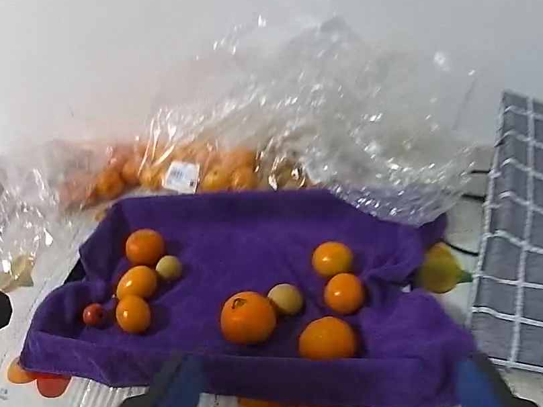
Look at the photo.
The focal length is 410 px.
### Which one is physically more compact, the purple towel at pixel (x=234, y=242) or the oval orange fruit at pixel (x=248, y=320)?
oval orange fruit

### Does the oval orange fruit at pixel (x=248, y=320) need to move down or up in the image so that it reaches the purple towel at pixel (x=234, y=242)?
up

